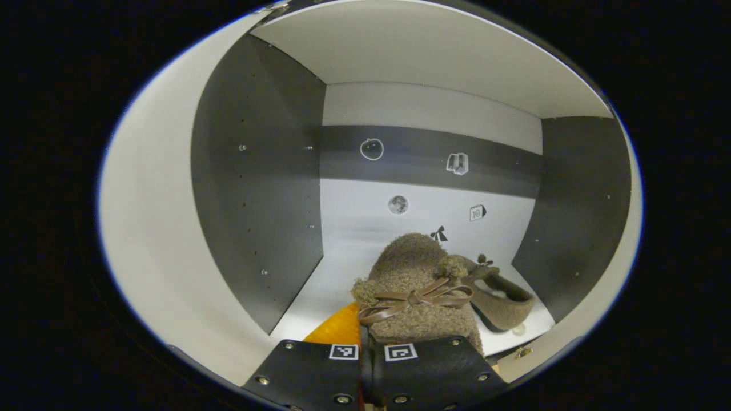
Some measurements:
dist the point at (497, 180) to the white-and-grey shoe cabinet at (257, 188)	16.1 inches.
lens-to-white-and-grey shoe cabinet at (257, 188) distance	6.8 inches.
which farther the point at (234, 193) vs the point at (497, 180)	The point at (497, 180).
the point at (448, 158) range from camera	12.1 inches.
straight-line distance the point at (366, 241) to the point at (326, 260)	4.1 inches.
